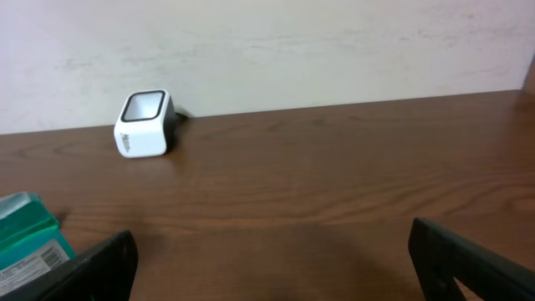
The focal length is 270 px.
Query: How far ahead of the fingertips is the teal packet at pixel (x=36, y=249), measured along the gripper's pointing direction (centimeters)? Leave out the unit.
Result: 7.4
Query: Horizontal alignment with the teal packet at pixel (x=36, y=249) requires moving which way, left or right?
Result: left
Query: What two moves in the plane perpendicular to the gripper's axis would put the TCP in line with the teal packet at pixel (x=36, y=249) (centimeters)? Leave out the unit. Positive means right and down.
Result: [-16.6, 7.5]
